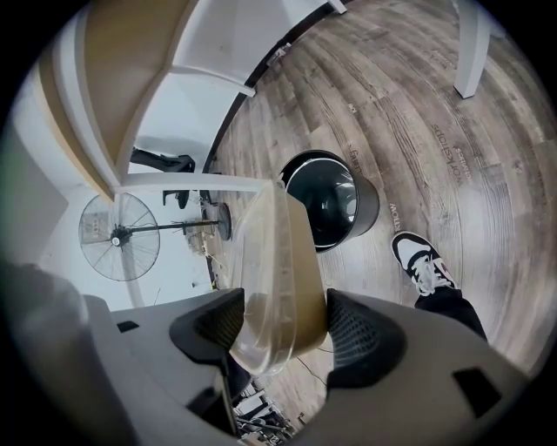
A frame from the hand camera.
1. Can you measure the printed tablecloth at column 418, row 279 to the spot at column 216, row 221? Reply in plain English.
I don't see the printed tablecloth anywhere in the frame.
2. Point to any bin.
column 332, row 198
